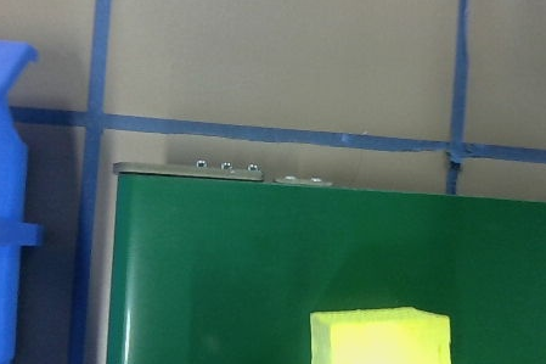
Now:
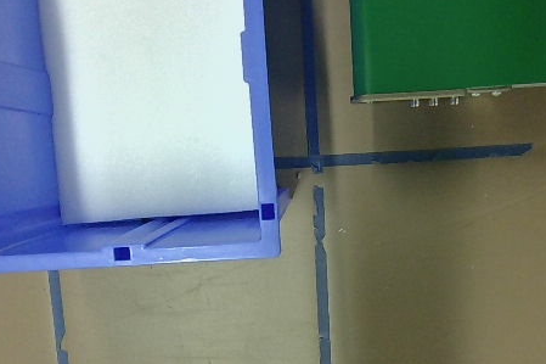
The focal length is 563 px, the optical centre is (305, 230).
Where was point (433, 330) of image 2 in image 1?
out of view
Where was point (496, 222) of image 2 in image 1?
out of view
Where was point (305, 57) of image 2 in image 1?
[71, 353]
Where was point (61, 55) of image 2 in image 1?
out of view
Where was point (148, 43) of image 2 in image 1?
out of view
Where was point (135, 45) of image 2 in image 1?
out of view
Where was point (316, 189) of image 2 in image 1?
out of view
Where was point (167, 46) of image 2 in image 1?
out of view
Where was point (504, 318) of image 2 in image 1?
out of view
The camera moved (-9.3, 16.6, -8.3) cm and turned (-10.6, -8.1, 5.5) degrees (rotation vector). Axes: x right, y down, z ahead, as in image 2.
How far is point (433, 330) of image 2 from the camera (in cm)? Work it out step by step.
Same point in image 1: out of view, so can't triangulate
Depth ≈ 50.2 cm
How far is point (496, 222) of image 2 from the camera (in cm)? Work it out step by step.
Same point in image 1: out of view, so can't triangulate
Depth ≈ 48.5 cm
